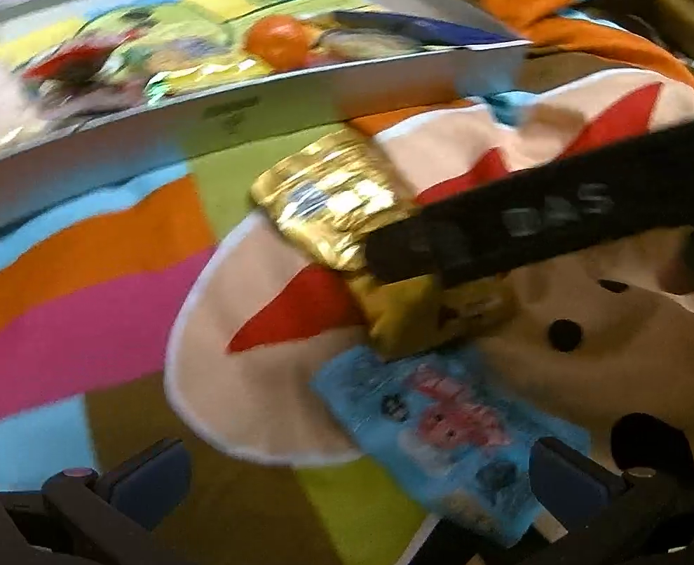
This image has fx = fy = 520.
Find the tray and give the pixel. Don't guess: give "skip" if it isn't shown. -> (213, 119)
Can you see the light blue packet? Answer yes or no. -> Yes
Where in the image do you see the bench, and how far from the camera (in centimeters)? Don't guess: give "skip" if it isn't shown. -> skip
What's the camera depth reading for the gold packet at (333, 197)? Don't guess: give "skip" if it isn't shown. -> 20.4 cm
